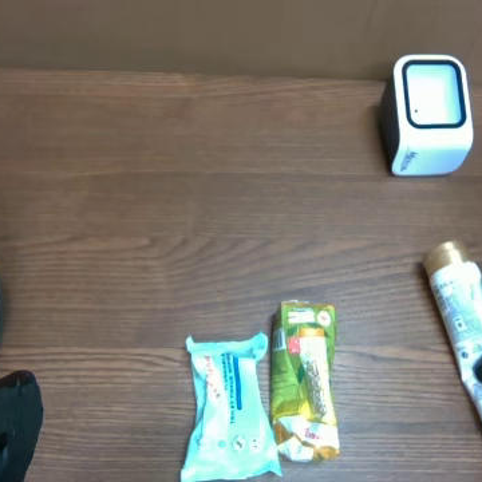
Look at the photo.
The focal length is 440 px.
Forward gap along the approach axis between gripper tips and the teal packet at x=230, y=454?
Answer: 179 mm
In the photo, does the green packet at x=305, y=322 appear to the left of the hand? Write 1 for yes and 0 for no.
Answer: 0
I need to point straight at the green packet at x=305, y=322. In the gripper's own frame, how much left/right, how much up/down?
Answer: right by 40 mm / down by 169 mm
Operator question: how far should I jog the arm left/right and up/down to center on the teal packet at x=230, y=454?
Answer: left by 26 mm / down by 250 mm
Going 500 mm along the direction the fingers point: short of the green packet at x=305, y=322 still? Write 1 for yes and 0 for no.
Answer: 0
